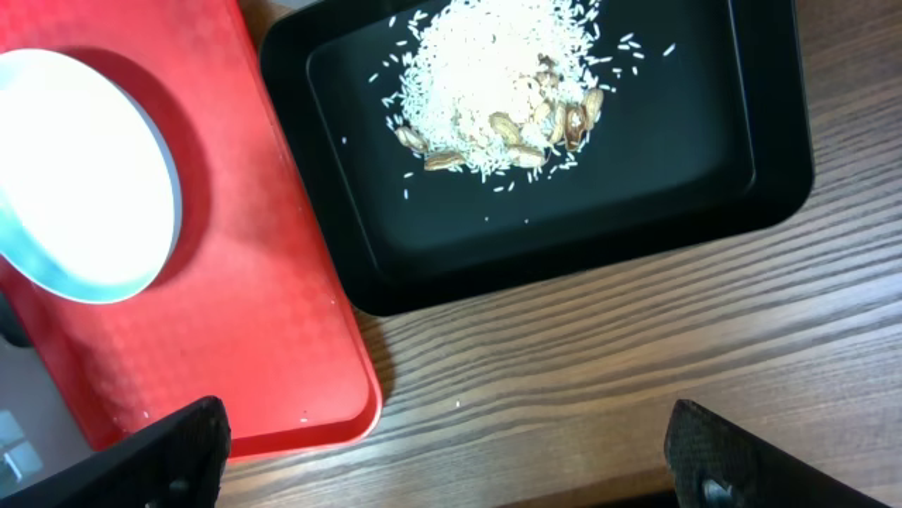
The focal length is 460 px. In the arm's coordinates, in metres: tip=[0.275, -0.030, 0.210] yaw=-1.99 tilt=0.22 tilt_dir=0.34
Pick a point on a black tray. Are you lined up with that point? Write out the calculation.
Black tray: pixel (694, 174)
Where the gripper would land: (498, 218)
Error right in the picture ≈ 0.116 m
Error up in the picture ≈ 0.031 m
Picture right, in the arm's axes = (cos(yaw), sin(yaw)) = (cos(-1.99), sin(-1.99)) = (-0.407, -0.913)
Picture up, in the arm's axes = (-sin(yaw), cos(yaw)) = (0.913, -0.407)
Move = error right × picture right + error up × picture up = 0.116 × (-0.407, -0.913) + 0.031 × (0.913, -0.407) = (-0.019, -0.119) m
Goal = tip + move = (0.275, -0.030) + (-0.019, -0.119) = (0.256, -0.149) m
Distance to move = √((-0.019)² + (-0.119)²) = 0.121 m
Lined up (within 0.02 m)? 0.121 ≥ 0.02, so no
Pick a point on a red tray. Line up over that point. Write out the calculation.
Red tray: pixel (236, 332)
Where the gripper would land: (498, 218)
Error right in the picture ≈ -0.207 m
Error up in the picture ≈ -0.102 m
Picture right, in the arm's axes = (cos(yaw), sin(yaw)) = (cos(-1.99), sin(-1.99)) = (-0.407, -0.913)
Picture up, in the arm's axes = (-sin(yaw), cos(yaw)) = (0.913, -0.407)
Move = error right × picture right + error up × picture up = -0.207 × (-0.407, -0.913) + (-0.102) × (0.913, -0.407) = (-0.009, 0.231) m
Goal = tip + move = (0.275, -0.030) + (-0.009, 0.231) = (0.266, 0.201) m
Distance to move = √((-0.009)² + 0.231²) = 0.231 m
Lined up before the move (within 0.02 m)? 0.231 ≥ 0.02, so no
